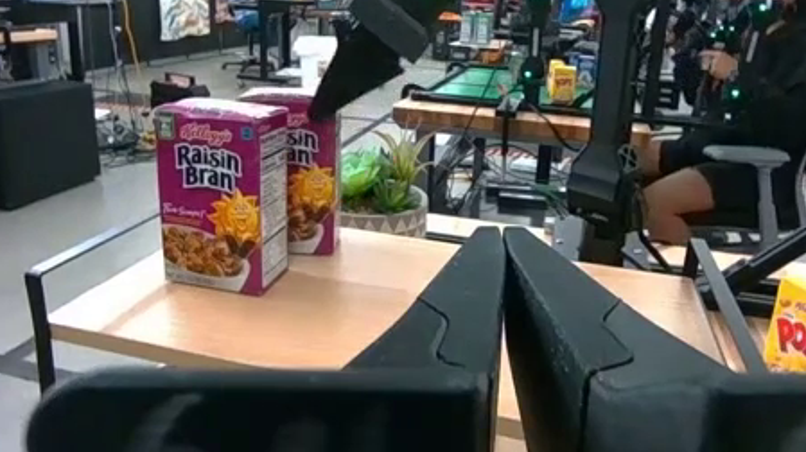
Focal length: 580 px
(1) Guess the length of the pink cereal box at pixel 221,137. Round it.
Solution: 12 centimeters
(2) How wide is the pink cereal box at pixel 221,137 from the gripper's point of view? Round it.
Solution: 8 centimeters
